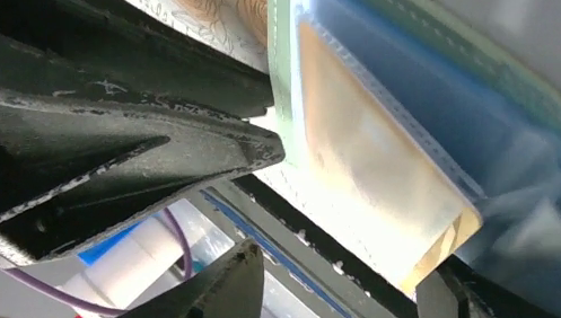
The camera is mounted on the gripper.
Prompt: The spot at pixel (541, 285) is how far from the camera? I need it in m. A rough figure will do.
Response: 0.11 metres

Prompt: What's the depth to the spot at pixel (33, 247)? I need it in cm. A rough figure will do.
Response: 15 centimetres

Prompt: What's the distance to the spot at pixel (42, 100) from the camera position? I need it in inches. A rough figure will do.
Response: 4 inches

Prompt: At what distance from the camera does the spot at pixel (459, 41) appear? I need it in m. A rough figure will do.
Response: 0.09 metres

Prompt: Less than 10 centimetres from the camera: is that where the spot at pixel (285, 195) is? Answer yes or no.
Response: No

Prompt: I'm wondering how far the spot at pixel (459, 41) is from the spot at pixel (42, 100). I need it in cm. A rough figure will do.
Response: 9 centimetres

